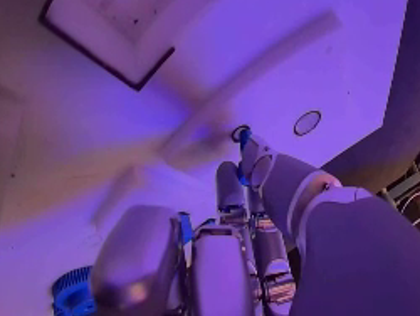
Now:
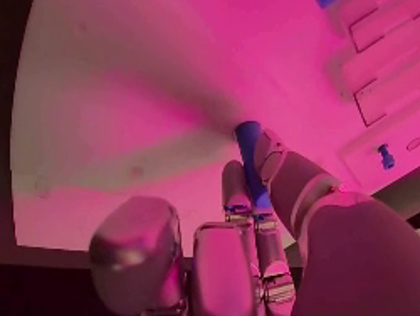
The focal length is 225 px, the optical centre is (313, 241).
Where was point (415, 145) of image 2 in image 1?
[310, 127]
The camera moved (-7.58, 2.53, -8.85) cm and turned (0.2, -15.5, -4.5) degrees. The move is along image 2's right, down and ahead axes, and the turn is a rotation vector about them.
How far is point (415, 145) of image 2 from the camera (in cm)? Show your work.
Same point in image 1: (310, 127)
Lens distortion: too large to triangulate
Depth by eye ≈ 24.9 cm
